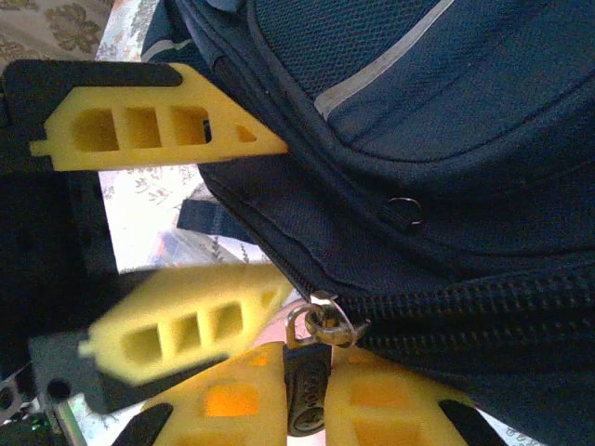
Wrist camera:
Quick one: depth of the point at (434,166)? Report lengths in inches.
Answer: Maybe 3.5 inches.
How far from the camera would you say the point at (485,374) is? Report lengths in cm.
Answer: About 6.8 centimeters from the camera.
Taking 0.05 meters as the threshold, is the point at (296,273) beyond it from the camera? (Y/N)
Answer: Y
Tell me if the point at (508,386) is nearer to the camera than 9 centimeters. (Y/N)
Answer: Y
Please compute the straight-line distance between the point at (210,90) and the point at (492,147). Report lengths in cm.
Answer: I'd say 7.4 centimeters.
